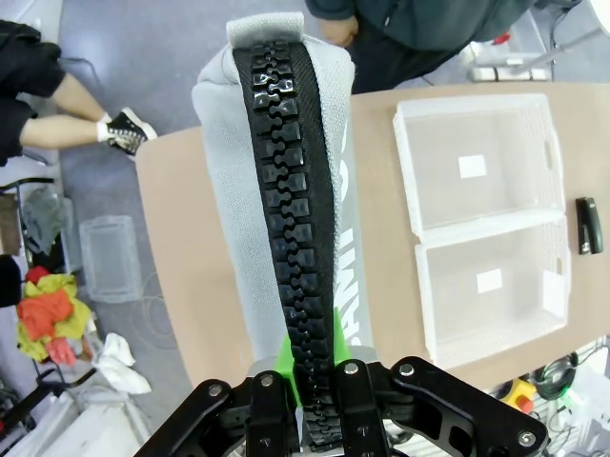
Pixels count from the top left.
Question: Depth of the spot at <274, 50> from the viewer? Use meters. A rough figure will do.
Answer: Maybe 0.1 m.

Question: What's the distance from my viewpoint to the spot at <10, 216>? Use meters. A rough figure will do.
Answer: The camera is 1.2 m from the spot at <10, 216>.

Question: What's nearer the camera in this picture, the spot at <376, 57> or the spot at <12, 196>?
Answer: Pretty sure it's the spot at <376, 57>.

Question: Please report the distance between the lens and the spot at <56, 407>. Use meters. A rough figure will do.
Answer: It's 1.4 m away.

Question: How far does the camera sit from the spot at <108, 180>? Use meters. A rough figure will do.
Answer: 1.4 m or so.

